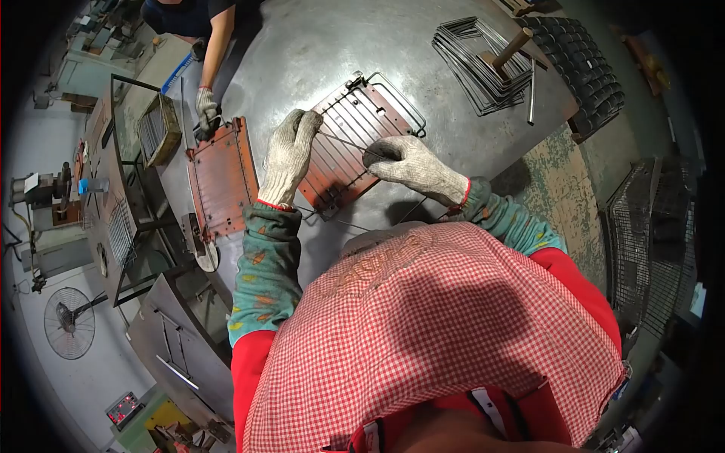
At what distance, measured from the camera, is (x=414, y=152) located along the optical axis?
0.944 feet

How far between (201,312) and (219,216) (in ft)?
4.88

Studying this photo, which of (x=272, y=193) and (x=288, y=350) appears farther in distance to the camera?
(x=272, y=193)

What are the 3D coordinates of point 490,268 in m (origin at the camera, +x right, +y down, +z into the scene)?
(0.123, 0.035, 0.187)

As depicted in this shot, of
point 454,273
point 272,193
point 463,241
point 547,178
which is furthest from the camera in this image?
point 547,178

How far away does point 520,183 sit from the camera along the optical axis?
1.12 meters

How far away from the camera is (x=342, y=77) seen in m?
0.51

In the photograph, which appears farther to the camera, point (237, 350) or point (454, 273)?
point (237, 350)

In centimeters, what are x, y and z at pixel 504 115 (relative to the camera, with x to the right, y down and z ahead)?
(39.7, -30.9, 47.6)

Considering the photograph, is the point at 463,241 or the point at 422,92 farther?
the point at 422,92

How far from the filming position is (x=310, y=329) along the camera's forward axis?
205mm

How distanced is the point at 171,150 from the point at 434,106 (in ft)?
2.79

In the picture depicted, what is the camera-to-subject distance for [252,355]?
22.2 cm

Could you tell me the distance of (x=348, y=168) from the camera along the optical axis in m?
0.53

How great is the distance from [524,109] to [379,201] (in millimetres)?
507

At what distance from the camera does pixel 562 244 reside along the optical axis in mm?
242

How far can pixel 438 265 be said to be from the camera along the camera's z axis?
204 millimetres

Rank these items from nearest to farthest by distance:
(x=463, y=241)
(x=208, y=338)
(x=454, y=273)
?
(x=454, y=273) < (x=463, y=241) < (x=208, y=338)

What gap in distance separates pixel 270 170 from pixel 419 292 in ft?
0.81

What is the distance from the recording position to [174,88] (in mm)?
600

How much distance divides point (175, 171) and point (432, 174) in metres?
0.80

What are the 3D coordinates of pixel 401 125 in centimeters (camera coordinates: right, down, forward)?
(10.3, -24.7, 50.2)

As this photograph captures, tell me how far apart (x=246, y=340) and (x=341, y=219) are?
1.213ft
